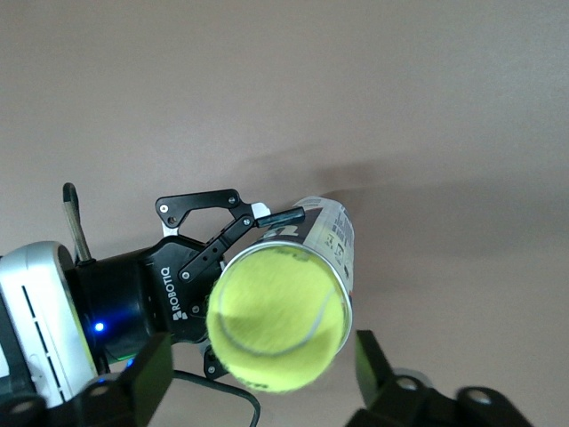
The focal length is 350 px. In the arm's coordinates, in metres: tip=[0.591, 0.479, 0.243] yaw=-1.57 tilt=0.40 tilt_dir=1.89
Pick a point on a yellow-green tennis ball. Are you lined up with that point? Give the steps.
Yellow-green tennis ball: pixel (276, 319)
Going straight down, the gripper lands at: (263, 340)
Offset right in the image: about 0.007 m
Offset up in the image: about 0.013 m
Image right, in the arm's axes = (cos(yaw), sin(yaw)) = (cos(-1.57), sin(-1.57)) = (0.001, -1.000)
Image up, in the arm's axes = (-sin(yaw), cos(yaw)) = (1.000, 0.001)
Move = offset right * image right + offset up * image up = 0.007 * (0.001, -1.000) + 0.013 * (1.000, 0.001) = (0.013, -0.007) m
Target = tip + move = (0.591, 0.479) + (0.013, -0.007) = (0.604, 0.472) m
Length of the move = sqrt(0.013^2 + (-0.007)^2) = 0.015 m
Lined up (within 0.02 m)? 0.015 < 0.02, so yes
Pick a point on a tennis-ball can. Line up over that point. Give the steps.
Tennis-ball can: pixel (323, 236)
Going straight down, the gripper lands at: (263, 340)
Offset right in the image: about 0.008 m
Offset up in the image: about 0.031 m
Image right, in the arm's axes = (cos(yaw), sin(yaw)) = (cos(-1.57), sin(-1.57)) = (0.001, -1.000)
Image up, in the arm's axes = (-sin(yaw), cos(yaw)) = (1.000, 0.001)
Move = offset right * image right + offset up * image up = 0.008 * (0.001, -1.000) + 0.031 * (1.000, 0.001) = (0.031, -0.008) m
Target = tip + move = (0.591, 0.479) + (0.031, -0.008) = (0.622, 0.471) m
Length of the move = sqrt(0.031^2 + (-0.008)^2) = 0.032 m
Lined up to begin with (within 0.02 m)? 0.032 >= 0.02, so no
